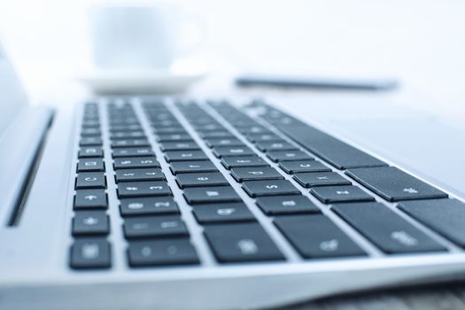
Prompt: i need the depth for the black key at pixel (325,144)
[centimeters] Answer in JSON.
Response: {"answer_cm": 31.1}

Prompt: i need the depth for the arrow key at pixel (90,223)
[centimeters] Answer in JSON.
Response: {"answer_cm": 21.7}

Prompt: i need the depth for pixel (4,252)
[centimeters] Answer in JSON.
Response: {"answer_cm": 20.7}

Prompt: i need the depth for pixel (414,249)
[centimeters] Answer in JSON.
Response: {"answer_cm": 21.1}

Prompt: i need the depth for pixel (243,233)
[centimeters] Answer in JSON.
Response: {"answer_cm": 21.5}

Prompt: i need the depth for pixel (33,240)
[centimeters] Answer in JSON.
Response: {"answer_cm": 21.3}

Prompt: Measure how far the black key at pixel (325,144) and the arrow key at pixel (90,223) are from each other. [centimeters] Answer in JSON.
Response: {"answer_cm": 11.9}

